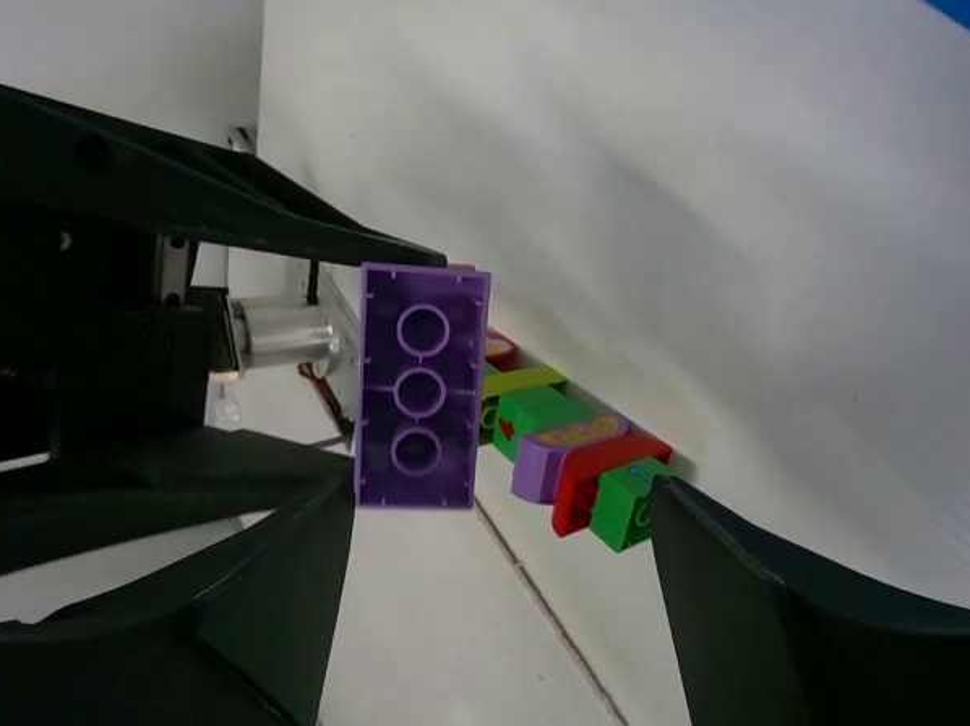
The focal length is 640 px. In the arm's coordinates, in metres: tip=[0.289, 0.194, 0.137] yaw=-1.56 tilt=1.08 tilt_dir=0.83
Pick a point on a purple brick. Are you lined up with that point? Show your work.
Purple brick: pixel (424, 315)
Going straight down, the gripper lands at: (827, 401)
Offset right in the image ≈ -0.028 m
Offset up in the image ≈ 0.038 m
Image right, in the arm's axes = (cos(yaw), sin(yaw)) = (cos(-1.56), sin(-1.56)) = (0.011, -1.000)
Image up, in the arm's axes = (-sin(yaw), cos(yaw)) = (1.000, 0.011)
Move = offset right · image right + offset up · image up = -0.028 · (0.011, -1.000) + 0.038 · (1.000, 0.011) = (0.038, 0.028) m
New position = tip + move = (0.289, 0.194) + (0.038, 0.028) = (0.327, 0.222) m
Distance to move = √(0.038² + 0.028²) = 0.047 m
Lined up (within 0.02 m)? 0.047 ≥ 0.02, so no
